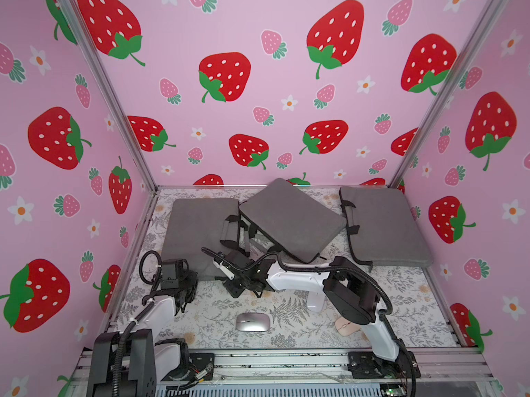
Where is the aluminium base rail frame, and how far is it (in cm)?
(236, 367), 76.8 cm
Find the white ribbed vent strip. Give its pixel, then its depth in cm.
(370, 392), 71.8 cm
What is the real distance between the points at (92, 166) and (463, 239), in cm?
125.8
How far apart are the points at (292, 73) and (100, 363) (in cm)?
94.3
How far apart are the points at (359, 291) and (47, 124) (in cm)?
87.3
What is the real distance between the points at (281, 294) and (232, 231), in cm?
31.6
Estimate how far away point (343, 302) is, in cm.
50.3
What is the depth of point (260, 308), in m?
0.869
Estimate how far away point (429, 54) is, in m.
0.824
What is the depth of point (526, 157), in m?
0.638
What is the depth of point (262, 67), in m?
0.857
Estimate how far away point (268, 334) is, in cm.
81.7
